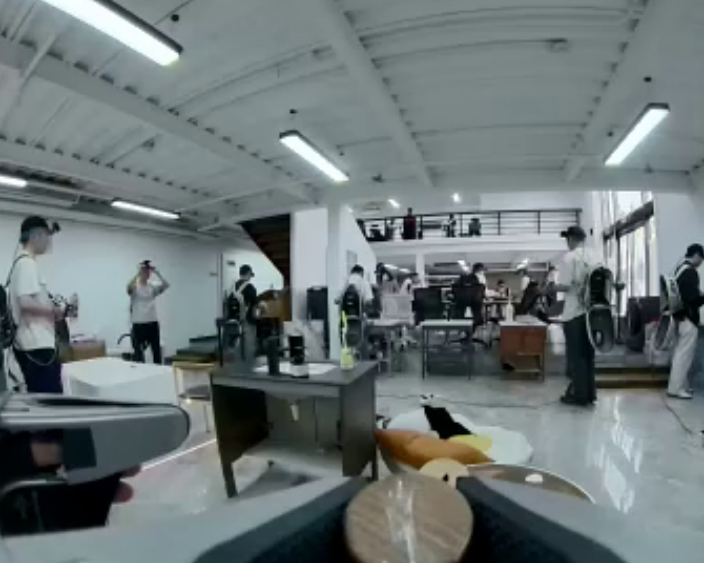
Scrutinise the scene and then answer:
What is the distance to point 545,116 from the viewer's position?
2577mm

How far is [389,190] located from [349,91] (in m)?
2.125

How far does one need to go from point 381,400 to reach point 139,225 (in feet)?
16.892

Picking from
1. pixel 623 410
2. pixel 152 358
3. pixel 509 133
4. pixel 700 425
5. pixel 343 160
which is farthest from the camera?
pixel 152 358

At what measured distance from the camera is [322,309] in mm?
5179

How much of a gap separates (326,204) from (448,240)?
2.302 meters

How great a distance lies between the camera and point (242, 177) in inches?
178.74

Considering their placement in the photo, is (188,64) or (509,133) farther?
(509,133)

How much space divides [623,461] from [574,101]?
2958 millimetres

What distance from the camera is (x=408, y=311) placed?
492.0 cm

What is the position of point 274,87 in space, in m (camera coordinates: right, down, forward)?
(-0.678, -1.599, 2.504)

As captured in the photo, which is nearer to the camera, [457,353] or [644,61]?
[644,61]

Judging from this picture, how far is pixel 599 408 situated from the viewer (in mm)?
2279

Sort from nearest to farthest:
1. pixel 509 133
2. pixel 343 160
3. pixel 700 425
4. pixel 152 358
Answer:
1. pixel 700 425
2. pixel 509 133
3. pixel 343 160
4. pixel 152 358

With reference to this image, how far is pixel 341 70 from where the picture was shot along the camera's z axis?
2292mm

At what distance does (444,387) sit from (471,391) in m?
0.374

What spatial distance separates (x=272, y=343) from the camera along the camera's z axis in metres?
1.490

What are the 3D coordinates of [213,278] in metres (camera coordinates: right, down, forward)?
(-2.910, -0.103, 6.666)

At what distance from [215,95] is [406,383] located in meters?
3.660

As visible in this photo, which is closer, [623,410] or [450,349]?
[623,410]

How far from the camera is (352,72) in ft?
6.990

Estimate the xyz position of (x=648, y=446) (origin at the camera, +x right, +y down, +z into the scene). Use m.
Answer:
(2.073, 1.143, 1.458)

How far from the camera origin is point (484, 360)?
4.047m
